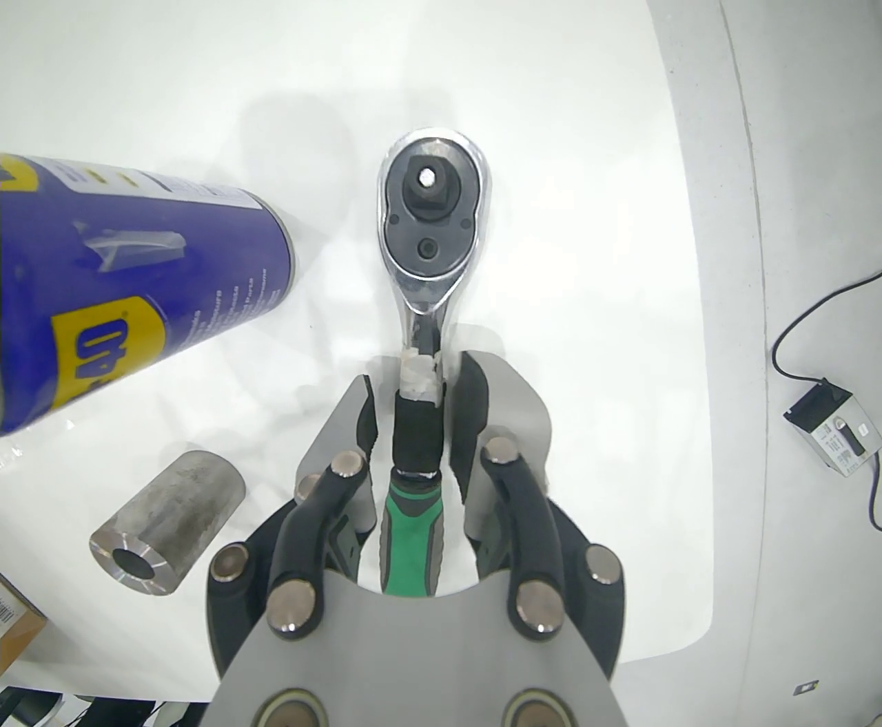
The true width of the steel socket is 4 cm.
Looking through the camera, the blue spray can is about 6 cm away.
